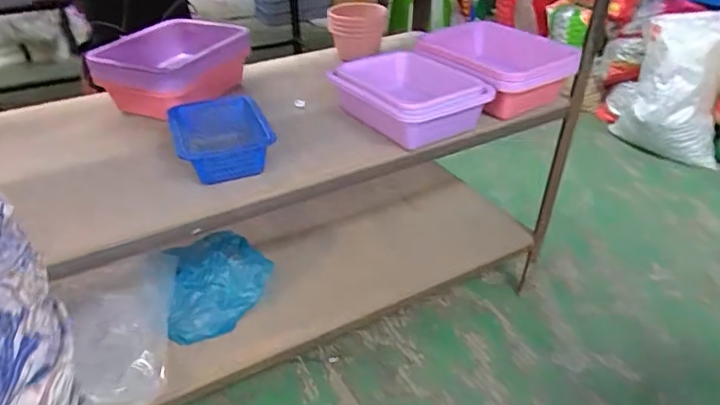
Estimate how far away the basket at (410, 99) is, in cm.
103.7
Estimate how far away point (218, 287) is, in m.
1.07
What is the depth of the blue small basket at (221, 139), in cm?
91.3
